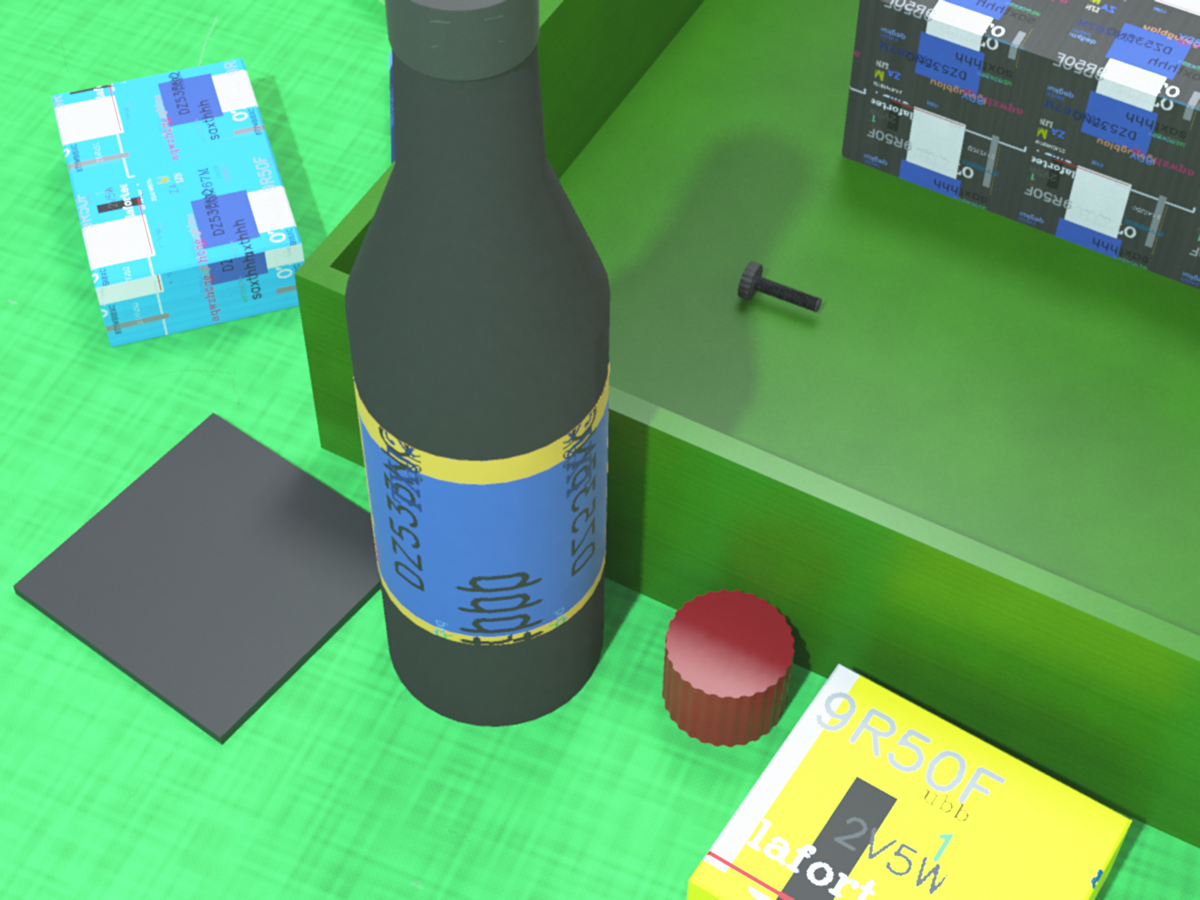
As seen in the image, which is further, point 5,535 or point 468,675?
point 5,535

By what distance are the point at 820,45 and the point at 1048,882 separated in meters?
0.339

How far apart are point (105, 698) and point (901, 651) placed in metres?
0.214

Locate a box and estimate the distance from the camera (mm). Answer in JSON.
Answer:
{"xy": [179, 201], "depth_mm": 638}

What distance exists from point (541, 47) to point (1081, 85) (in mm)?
163

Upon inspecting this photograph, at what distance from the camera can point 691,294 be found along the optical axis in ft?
2.132

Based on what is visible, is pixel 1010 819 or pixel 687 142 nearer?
pixel 1010 819

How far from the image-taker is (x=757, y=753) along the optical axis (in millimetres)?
549

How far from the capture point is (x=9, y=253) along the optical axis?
0.662m

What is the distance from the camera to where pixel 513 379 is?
445 mm

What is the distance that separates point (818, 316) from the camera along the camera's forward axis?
2.114 feet

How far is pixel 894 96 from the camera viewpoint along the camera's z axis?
0.658 m

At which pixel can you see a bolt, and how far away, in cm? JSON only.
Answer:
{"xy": [773, 289], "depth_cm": 64.1}

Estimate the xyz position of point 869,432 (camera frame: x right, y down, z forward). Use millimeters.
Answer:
(81, -5, 615)

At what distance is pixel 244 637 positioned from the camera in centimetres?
56.6

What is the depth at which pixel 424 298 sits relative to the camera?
436 millimetres

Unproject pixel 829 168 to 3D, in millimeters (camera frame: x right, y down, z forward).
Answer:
(77, -94, 686)

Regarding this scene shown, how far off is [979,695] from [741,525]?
0.249 feet

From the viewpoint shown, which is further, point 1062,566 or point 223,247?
point 223,247
